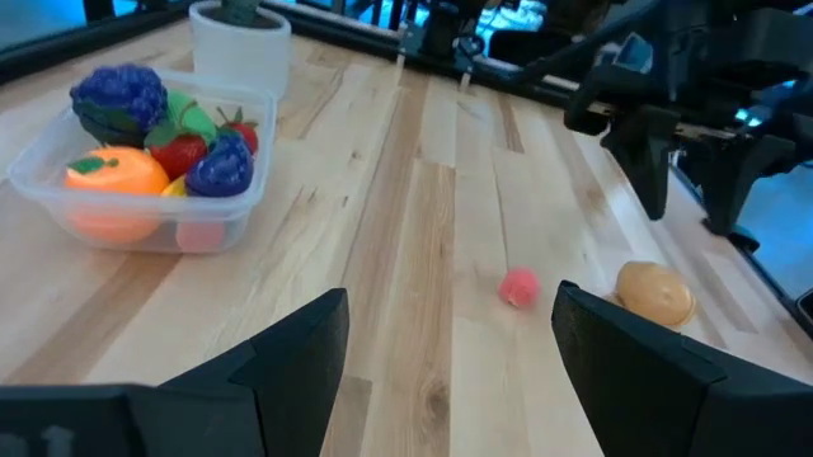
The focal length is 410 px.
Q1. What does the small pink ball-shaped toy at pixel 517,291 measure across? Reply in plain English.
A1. Maybe 2.6 centimetres.

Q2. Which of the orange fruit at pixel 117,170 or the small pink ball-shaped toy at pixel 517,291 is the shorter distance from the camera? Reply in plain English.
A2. Looks like the orange fruit.

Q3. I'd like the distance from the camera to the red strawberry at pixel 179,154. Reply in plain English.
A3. Roughly 25.1 centimetres.

